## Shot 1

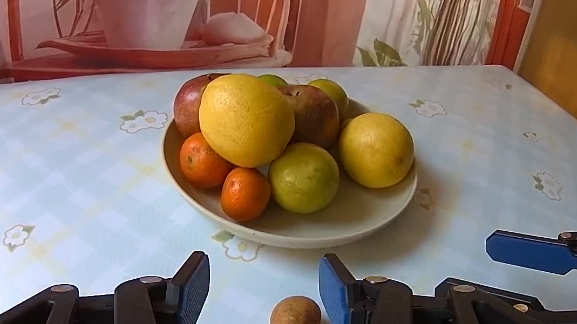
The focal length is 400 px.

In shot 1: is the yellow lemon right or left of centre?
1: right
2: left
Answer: 1
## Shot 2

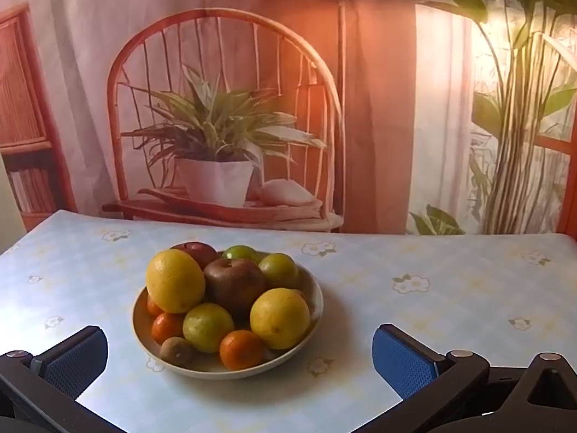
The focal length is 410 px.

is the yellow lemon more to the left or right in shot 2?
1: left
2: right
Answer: 1
